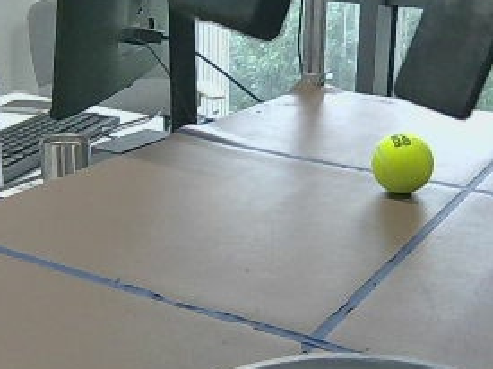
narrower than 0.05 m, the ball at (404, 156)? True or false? false
